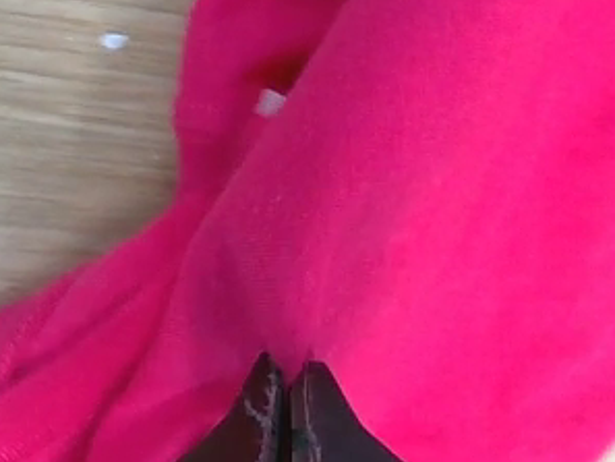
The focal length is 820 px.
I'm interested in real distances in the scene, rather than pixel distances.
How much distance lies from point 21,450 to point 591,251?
14.3 centimetres

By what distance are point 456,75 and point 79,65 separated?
3.02 inches

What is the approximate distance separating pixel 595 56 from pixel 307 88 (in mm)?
70

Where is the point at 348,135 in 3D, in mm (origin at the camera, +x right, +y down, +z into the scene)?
(8, -19, 162)

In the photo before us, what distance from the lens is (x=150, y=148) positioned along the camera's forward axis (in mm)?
176

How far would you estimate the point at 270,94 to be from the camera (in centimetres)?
17.5

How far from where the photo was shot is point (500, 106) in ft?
0.578

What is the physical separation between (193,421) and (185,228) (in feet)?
0.138

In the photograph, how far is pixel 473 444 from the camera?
0.696 feet

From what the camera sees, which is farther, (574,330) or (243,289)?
(574,330)

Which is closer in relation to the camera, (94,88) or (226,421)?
(226,421)

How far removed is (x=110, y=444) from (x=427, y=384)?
3.08 inches

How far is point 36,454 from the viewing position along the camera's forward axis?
0.181 m

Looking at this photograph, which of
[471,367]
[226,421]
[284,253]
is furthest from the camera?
[471,367]

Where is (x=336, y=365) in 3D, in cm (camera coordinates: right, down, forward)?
(0.6, 3.0, 18.0)

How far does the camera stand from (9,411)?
17.7cm

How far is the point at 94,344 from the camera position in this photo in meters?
0.177

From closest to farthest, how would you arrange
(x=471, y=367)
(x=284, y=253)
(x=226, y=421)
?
(x=226, y=421) < (x=284, y=253) < (x=471, y=367)

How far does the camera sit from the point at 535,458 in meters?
0.219

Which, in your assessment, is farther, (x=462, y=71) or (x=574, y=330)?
(x=574, y=330)

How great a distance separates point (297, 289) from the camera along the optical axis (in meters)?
0.161

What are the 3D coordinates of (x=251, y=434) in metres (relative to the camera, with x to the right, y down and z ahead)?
(-0.007, 0.026, 0.103)

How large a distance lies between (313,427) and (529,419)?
0.126 metres
